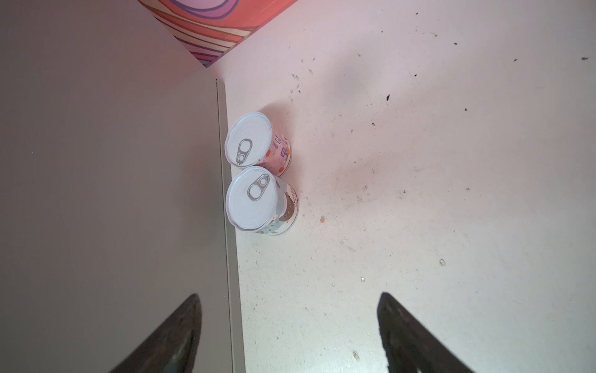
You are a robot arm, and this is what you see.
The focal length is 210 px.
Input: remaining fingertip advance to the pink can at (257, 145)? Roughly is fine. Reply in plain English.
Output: 20 cm ahead.
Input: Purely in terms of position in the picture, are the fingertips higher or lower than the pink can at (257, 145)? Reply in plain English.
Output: In the picture, the fingertips appear lower than the pink can at (257, 145).
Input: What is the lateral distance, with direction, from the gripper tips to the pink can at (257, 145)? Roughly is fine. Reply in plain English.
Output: Estimate: 3 cm left.
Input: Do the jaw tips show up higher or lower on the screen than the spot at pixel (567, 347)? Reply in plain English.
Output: The jaw tips are higher in the frame.
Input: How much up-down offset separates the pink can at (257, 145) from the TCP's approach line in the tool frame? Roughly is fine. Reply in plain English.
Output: About 1 cm up.
